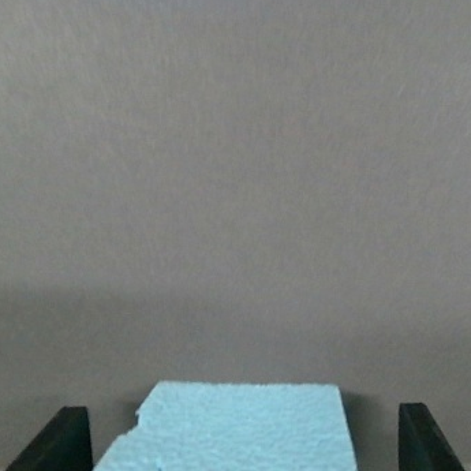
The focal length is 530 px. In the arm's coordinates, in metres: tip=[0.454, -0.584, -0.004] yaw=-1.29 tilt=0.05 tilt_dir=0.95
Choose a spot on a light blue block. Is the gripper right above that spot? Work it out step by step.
Light blue block: pixel (235, 458)
Where the gripper would land: (246, 439)
Error right in the picture ≈ 0.001 m
Error up in the picture ≈ 0.013 m (measured parallel to the ground, though from here the point appears below the landing spot)
Picture right, in the arm's axes = (cos(yaw), sin(yaw)) = (cos(-1.29), sin(-1.29)) = (0.277, -0.961)
Picture up, in the arm's axes = (-sin(yaw), cos(yaw)) = (0.961, 0.277)
Move = error right · picture right + error up · picture up = 0.001 · (0.277, -0.961) + 0.013 · (0.961, 0.277) = (0.013, 0.003) m
Goal = tip + move = (0.454, -0.584) + (0.013, 0.003) = (0.467, -0.581) m
Distance to move = √(0.013² + 0.003²) = 0.013 m
Lined up (within 0.02 m)? 0.013 < 0.02, so yes
